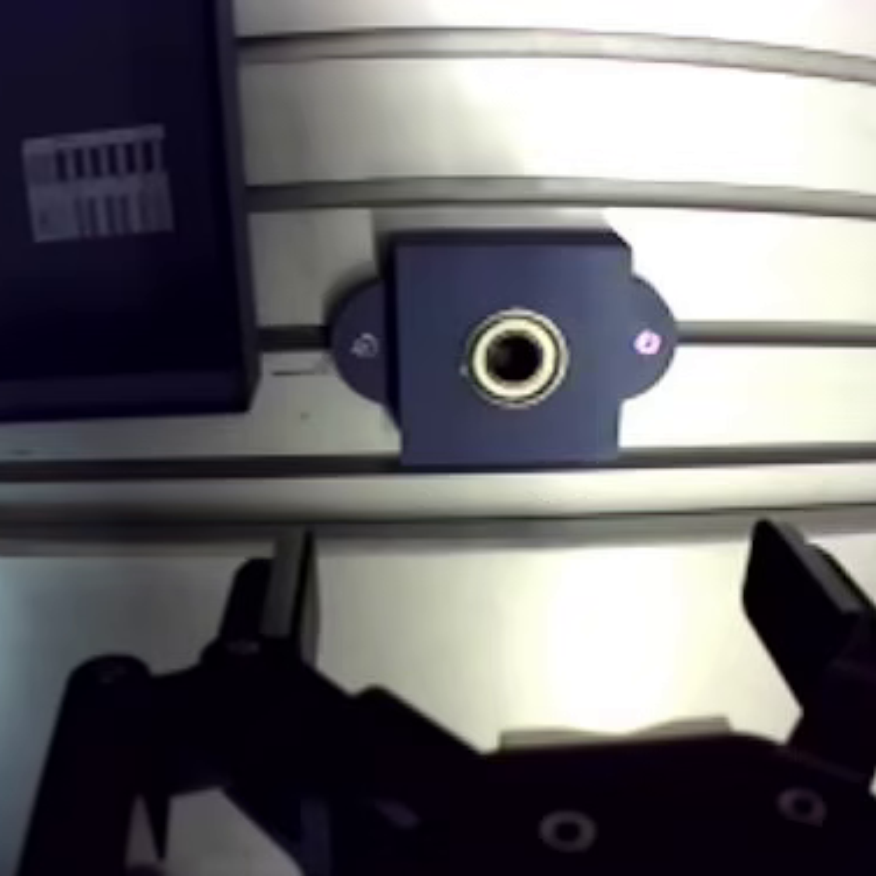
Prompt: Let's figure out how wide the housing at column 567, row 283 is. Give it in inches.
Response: 3.1 in

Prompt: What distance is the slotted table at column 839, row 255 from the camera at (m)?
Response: 0.289 m

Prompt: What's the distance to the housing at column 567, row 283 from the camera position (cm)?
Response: 27.2 cm

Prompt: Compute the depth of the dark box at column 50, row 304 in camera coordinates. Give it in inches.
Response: 11.6 in

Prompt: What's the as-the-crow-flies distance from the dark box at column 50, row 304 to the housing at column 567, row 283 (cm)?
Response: 17.5 cm

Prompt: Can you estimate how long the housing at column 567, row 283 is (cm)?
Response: 11.8 cm

